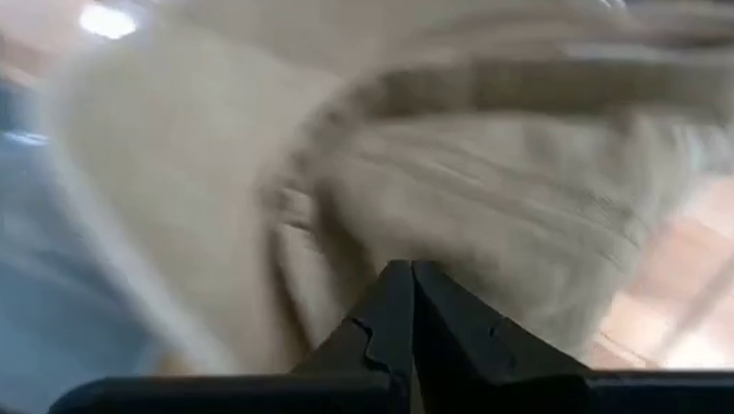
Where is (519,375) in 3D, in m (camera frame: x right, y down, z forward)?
(0.019, 0.021, 0.058)

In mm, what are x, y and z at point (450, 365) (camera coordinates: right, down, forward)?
(13, 25, 72)

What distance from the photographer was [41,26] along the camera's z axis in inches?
7.79

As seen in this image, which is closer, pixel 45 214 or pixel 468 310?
pixel 468 310

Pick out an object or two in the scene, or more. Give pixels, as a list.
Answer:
- beige hat (491, 169)

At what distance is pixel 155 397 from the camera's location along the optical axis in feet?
0.113

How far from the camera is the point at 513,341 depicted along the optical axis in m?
0.067

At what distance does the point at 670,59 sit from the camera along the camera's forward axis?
0.128m

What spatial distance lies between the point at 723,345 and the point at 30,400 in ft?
1.039

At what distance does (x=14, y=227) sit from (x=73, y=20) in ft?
0.308

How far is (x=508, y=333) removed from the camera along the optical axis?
0.069 metres

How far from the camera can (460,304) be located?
7.9 centimetres

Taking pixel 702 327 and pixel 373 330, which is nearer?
pixel 373 330

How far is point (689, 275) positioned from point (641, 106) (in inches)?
4.15

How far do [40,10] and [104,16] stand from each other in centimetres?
3.0

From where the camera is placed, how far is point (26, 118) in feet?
0.663

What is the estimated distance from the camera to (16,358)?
0.205 m

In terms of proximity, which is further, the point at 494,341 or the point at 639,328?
the point at 639,328
